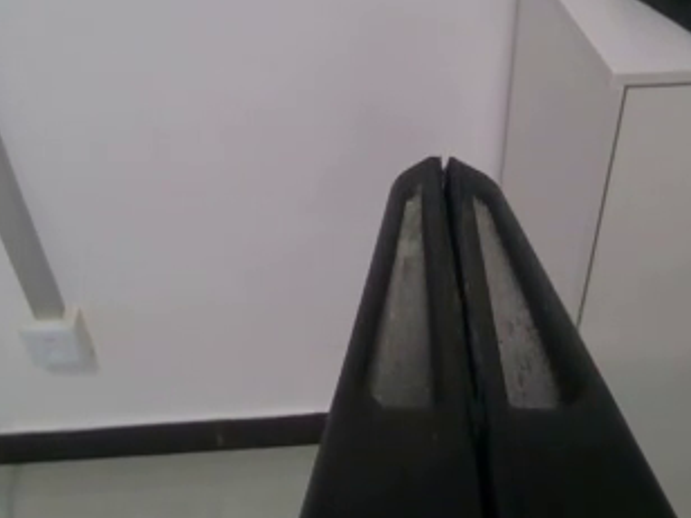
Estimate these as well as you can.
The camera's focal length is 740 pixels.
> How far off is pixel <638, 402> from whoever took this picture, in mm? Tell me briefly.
Relative to the camera, pixel <638, 402> sits at a depth of 681 millimetres.
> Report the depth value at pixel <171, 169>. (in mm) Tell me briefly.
In this image, the depth of pixel <171, 169> is roughly 797 millimetres.
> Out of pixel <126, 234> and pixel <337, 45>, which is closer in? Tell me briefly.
Comparing how far pixel <126, 234> and pixel <337, 45> are from the camera, the nearer is pixel <337, 45>.
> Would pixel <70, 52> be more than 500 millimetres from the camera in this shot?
Yep.
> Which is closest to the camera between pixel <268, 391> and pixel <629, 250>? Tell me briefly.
Between pixel <268, 391> and pixel <629, 250>, the one closer to the camera is pixel <629, 250>.
